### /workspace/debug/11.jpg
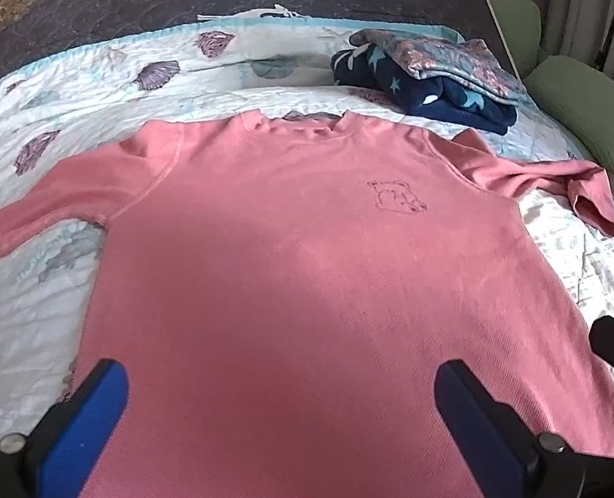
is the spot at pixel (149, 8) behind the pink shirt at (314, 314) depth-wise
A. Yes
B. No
A

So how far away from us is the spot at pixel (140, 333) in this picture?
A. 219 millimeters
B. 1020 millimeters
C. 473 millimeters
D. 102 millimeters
A

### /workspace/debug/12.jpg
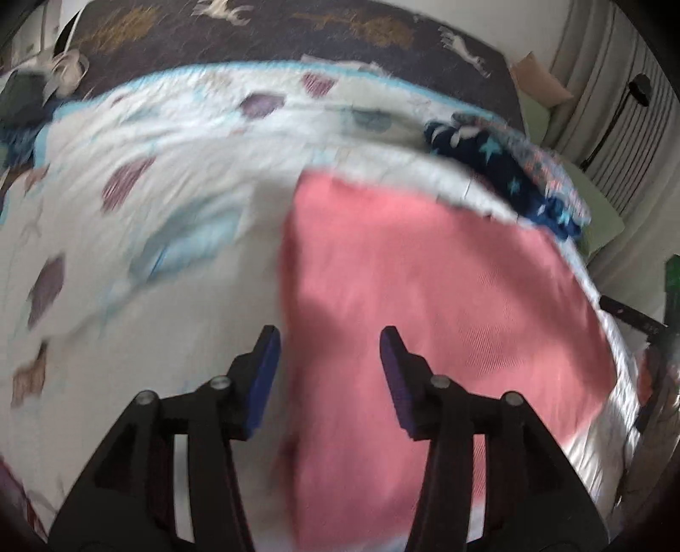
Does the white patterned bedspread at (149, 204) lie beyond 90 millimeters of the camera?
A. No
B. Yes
B

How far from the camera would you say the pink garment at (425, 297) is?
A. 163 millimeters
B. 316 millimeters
A

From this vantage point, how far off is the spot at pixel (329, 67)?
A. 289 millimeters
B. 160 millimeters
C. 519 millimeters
C

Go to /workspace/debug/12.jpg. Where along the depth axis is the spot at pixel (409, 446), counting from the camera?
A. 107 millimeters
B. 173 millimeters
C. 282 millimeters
A

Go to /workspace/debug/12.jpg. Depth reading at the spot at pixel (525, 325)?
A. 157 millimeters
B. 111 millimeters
A

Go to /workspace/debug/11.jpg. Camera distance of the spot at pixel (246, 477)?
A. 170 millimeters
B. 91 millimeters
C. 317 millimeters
A

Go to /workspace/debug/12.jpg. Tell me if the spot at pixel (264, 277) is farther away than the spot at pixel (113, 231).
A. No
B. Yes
A

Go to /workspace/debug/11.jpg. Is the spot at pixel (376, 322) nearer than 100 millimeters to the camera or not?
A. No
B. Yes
A

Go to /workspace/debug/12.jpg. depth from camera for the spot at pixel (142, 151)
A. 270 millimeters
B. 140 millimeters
A

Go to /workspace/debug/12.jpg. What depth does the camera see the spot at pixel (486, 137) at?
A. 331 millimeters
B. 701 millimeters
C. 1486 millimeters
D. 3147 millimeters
A

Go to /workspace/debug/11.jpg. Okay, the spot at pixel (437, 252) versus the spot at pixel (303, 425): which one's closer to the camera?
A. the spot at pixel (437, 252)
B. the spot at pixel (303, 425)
B

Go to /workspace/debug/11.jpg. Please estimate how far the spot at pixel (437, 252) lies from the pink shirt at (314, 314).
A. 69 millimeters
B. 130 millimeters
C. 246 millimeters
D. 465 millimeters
B

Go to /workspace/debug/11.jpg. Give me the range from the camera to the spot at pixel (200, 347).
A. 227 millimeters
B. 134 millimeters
A

